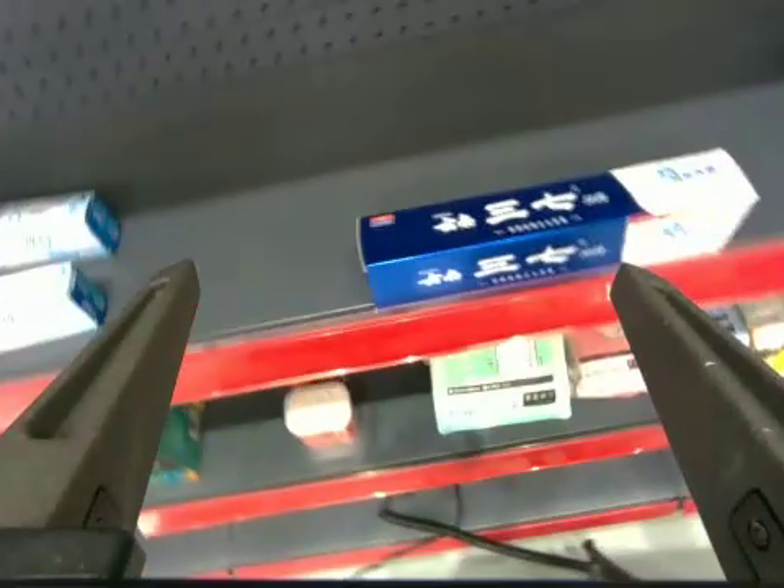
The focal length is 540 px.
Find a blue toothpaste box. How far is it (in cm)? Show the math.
Pixel: (657, 211)
Edge pixels: (364, 268), (755, 193)
Span in the image = √((755 - 364)² + (268 - 193)²) = 398 px
Actual span ≈ 21.9 cm
Distance = focal length × actual span / span in the image = 540 × 21.9 / 398 = 29.7 cm
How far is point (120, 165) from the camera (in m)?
0.470
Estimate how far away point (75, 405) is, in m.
0.088
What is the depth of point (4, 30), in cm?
46.0
